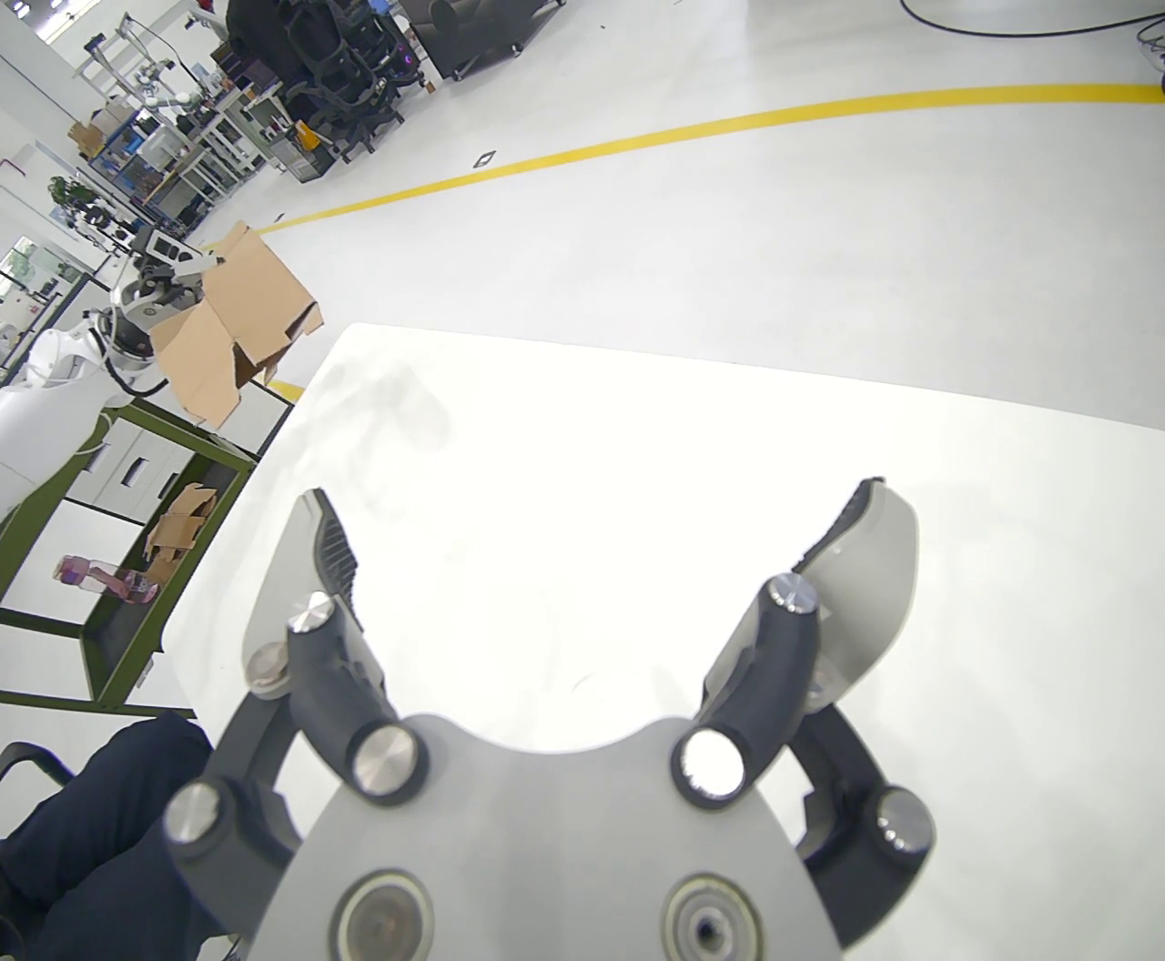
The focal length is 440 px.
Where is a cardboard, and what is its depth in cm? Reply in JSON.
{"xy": [252, 311], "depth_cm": 40.2}
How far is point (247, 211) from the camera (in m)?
3.810
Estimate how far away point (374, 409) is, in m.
0.619
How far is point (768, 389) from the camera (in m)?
0.365
